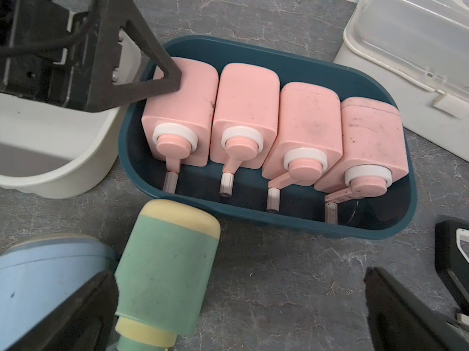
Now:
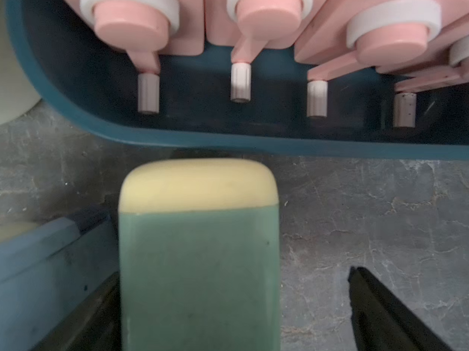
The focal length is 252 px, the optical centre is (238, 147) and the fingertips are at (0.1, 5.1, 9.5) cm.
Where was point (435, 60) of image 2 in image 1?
[341, 184]
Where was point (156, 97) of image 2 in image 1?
[174, 186]
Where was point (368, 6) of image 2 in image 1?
[289, 150]
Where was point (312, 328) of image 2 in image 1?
out of view
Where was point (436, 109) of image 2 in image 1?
[356, 218]
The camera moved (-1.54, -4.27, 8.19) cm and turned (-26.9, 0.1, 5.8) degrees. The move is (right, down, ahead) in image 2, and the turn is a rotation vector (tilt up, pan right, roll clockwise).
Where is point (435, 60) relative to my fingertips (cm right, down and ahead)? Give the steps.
In image 1: (341, 184)
Lens distortion: small
With the camera's turn undone = (341, 184) rotated by (26.9, -0.1, -5.8) degrees = (343, 51)
Shift in x = 343 - 435 = -92 px
Pixels from centre = 343 - 238 = 105 px
Depth = (focal length · move right - pixels from centre · move ahead) / shift = (252 · (-1.54) - 105 · 8.19) / (-92) = (-388.08 - 859.95) / (-92) = -1248.03 / (-92) = 13.6 cm
Right of the camera ≈ 10.6 cm
Down from the camera ≈ -4.4 cm
Offset = (right, down, depth) - fingertips = (10.6, -4.4, 13.6) - (0.1, 5.1, 9.5) = (10.5, -9.5, 4.1) cm
Between the fingers? no
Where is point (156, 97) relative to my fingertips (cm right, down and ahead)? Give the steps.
In image 1: (174, 186)
Lens distortion: small, but non-square pixels can throw off triangulation
Depth by eye ≈ 13.9 cm
Right of the camera ≈ -4.5 cm
Down from the camera ≈ -2.6 cm
Offset = (right, down, depth) - fingertips = (-4.5, -2.6, 13.9) - (0.1, 5.1, 9.5) = (-4.6, -7.7, 4.4) cm
Between the fingers? no
